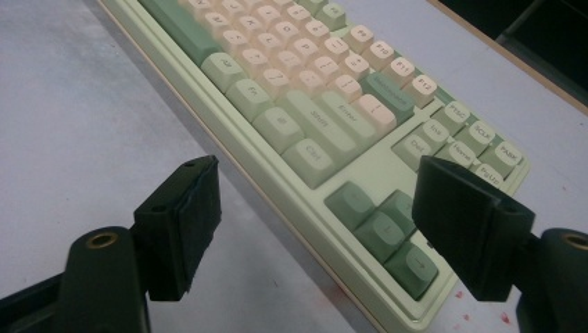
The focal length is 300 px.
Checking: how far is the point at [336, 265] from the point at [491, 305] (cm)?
~9.6 cm

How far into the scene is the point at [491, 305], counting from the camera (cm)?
~16.1 cm

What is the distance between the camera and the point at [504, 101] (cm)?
~30.2 cm

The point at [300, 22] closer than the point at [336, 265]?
no

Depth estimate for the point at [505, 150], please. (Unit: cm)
~17.8 cm

